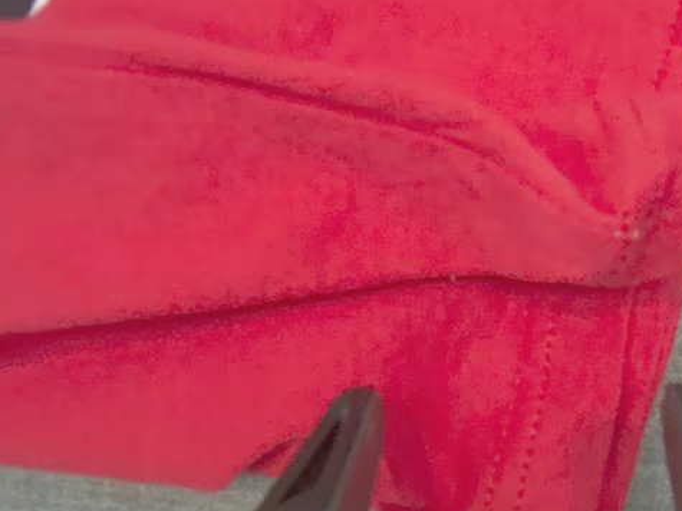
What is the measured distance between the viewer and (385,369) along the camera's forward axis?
0.128m

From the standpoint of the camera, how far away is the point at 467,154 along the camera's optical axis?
0.123m

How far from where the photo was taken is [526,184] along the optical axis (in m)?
0.118

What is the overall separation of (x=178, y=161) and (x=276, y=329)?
0.036 m

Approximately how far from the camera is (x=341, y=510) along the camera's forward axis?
85 millimetres

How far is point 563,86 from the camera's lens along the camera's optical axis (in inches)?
4.90

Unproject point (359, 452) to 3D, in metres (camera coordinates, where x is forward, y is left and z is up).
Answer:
(0.094, -0.002, -0.027)

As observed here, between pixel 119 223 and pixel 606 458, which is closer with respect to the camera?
pixel 606 458

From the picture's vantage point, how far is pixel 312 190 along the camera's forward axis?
13.5cm

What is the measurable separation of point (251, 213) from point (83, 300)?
0.037 meters

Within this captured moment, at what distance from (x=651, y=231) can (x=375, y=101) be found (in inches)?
2.06

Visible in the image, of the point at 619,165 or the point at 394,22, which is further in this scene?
the point at 394,22

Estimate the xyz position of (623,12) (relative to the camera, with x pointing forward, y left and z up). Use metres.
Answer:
(0.124, -0.050, 0.043)

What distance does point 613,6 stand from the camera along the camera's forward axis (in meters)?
0.125

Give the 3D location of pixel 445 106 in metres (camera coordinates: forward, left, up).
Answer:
(0.123, -0.018, 0.025)

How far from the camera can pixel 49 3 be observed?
15.9 centimetres

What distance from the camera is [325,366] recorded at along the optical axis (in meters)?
0.131

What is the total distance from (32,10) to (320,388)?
9.6 cm

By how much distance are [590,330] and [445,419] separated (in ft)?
0.099

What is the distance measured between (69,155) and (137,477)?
63 millimetres
